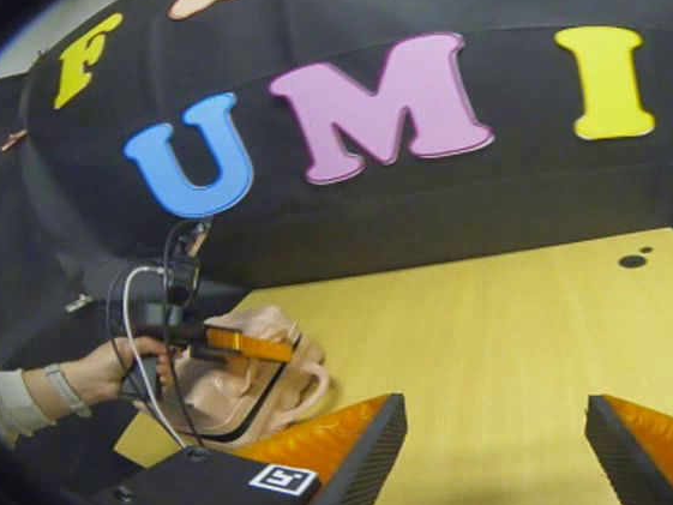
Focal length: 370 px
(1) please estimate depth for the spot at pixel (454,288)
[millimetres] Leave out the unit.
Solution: 703
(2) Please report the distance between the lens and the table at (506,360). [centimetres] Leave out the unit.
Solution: 46.0
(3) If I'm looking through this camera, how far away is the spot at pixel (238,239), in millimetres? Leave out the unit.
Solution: 931
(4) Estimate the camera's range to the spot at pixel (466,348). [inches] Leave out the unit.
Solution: 20.7
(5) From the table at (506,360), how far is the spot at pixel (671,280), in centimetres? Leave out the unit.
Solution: 35.6
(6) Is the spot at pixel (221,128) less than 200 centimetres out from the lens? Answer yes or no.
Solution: yes
